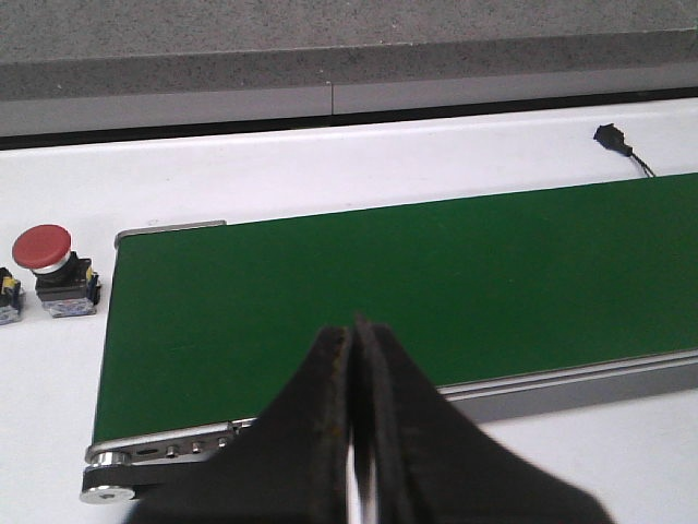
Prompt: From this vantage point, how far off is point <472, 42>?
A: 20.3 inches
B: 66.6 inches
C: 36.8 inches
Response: A

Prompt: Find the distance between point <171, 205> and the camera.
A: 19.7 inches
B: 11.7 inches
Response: A

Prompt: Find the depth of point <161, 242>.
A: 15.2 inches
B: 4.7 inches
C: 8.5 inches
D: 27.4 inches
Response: A

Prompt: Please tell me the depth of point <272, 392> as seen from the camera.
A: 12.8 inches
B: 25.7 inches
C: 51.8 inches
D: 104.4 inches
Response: A

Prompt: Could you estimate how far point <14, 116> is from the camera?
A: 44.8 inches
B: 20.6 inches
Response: B

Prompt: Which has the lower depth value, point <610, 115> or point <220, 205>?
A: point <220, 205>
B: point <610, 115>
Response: A

